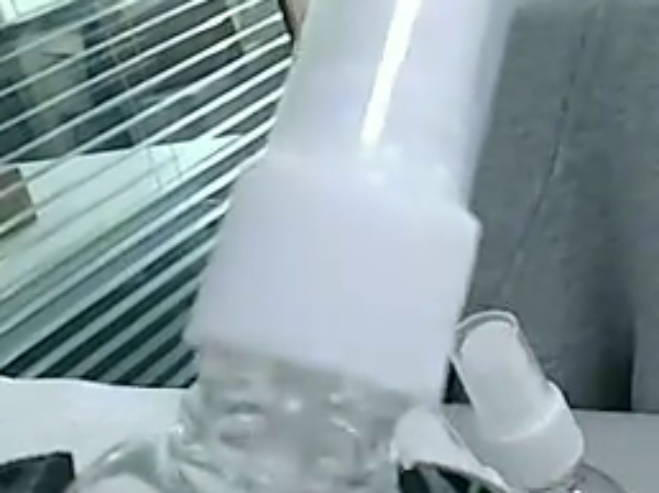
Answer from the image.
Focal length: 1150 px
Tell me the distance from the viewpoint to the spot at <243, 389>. About 108 mm.
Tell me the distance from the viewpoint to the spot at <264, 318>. About 107 mm.
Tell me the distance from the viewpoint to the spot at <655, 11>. About 423 mm.
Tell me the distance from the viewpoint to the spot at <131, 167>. About 1116 mm.
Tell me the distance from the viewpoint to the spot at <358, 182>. About 108 mm.
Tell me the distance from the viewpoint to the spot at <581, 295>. About 496 mm.
